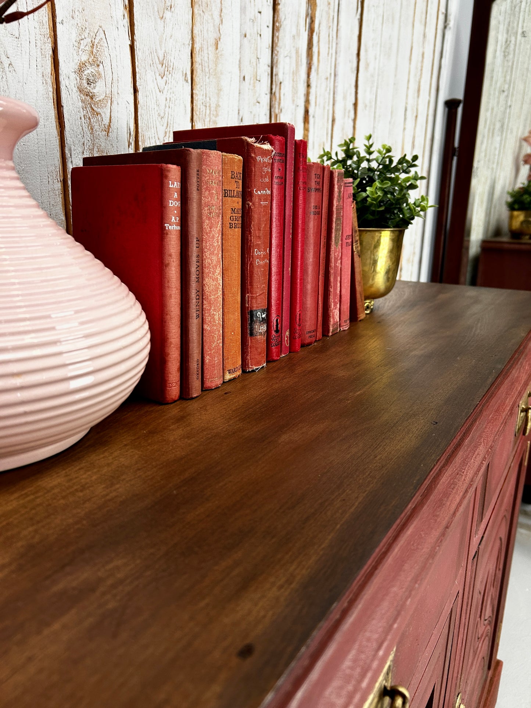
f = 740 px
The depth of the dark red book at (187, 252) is 63.2 centimetres.
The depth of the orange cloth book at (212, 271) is 65.0 centimetres.
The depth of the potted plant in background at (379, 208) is 94.2 centimetres.
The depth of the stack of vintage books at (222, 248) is 66.1 centimetres.
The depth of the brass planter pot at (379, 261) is 94.6 centimetres.
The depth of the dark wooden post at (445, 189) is 176.4 centimetres.
